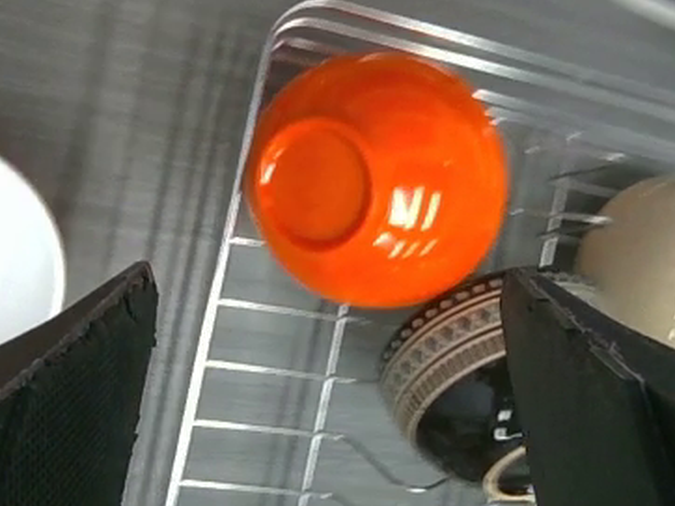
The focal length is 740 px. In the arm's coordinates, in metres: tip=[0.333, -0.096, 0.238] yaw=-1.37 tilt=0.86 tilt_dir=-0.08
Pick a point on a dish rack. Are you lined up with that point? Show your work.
Dish rack: pixel (295, 486)
Going straight down, the gripper lands at: (200, 202)
Offset right in the picture ≈ 0.048 m
Offset up in the picture ≈ -0.155 m
Picture right, in the arm's axes = (cos(yaw), sin(yaw)) = (cos(-1.37), sin(-1.37)) = (0.199, -0.980)
Picture up, in the arm's axes = (-sin(yaw), cos(yaw)) = (0.980, 0.199)
Move = offset right · picture right + offset up · picture up = 0.048 · (0.199, -0.980) + (-0.155) · (0.980, 0.199) = (-0.142, -0.078) m
Goal = tip + move = (0.333, -0.096) + (-0.142, -0.078) = (0.191, -0.174) m
Length of the move = √((-0.142)² + (-0.078)²) = 0.162 m
Lined up (within 0.02 m)? 0.162 ≥ 0.02, so no
